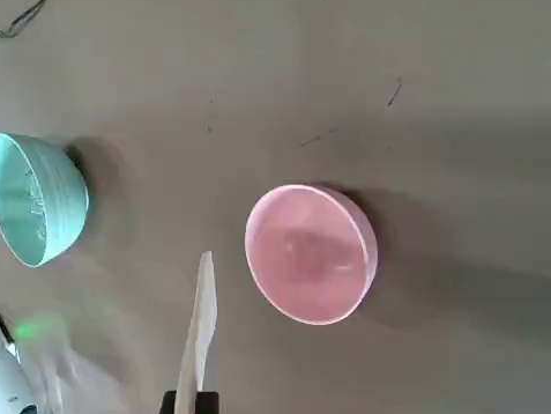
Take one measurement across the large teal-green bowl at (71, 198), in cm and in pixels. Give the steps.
Real size ~ 17.1 cm
Opposite edges: (18, 135), (58, 254)
Apparent size = sqrt((58 - 18)**2 + (254 - 135)**2) = 126 px
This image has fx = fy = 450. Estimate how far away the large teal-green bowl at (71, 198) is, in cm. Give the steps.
Distance from the camera = focal length * real size / apparent size = 450 * 17.1 / 126 = 61.1 cm
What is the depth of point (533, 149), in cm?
28.6
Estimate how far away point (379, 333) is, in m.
0.402
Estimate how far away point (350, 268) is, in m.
0.395
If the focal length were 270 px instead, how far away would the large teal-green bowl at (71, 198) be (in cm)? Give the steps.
Distance from the camera = focal length * real size / apparent size = 270 * 17.1 / 126 = 36.6 cm
